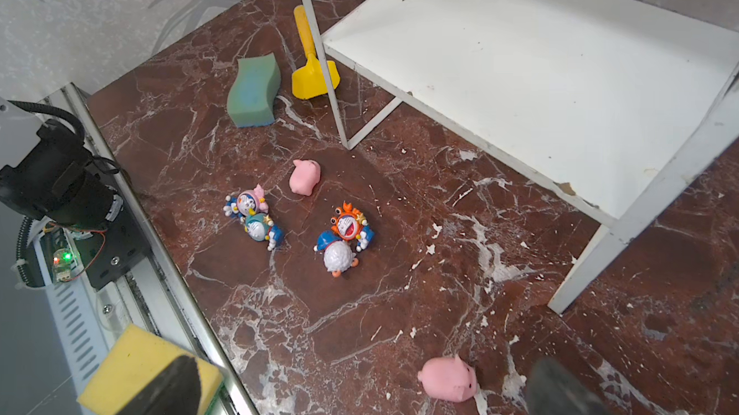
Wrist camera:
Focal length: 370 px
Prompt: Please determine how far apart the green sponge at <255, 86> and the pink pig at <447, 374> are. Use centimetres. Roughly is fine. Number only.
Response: 42

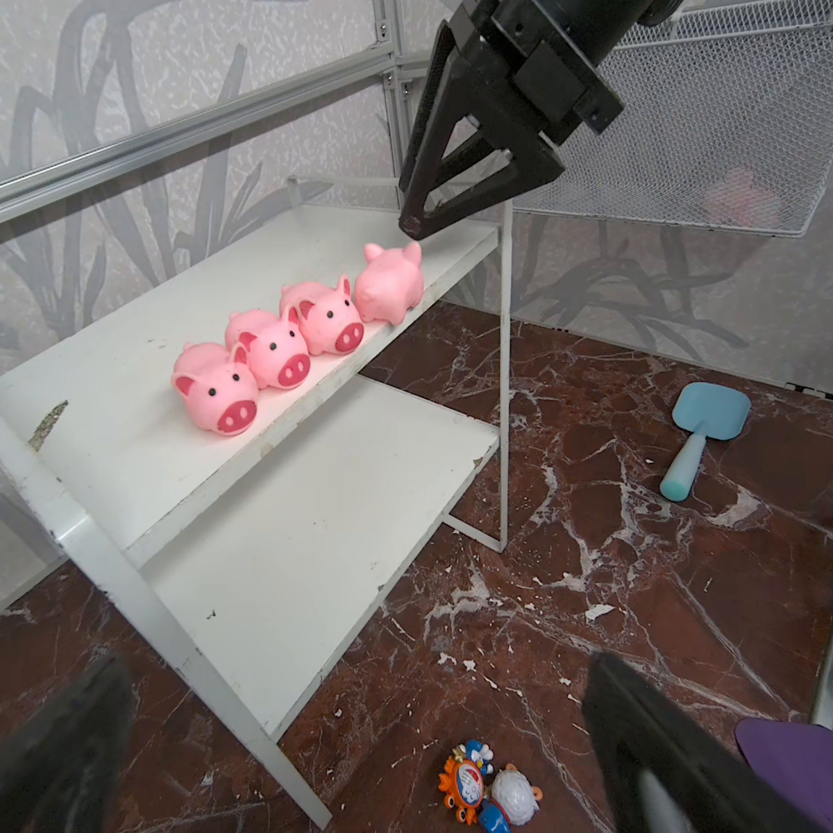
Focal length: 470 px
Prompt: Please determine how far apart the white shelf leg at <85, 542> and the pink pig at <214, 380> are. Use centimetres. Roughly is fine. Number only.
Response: 7

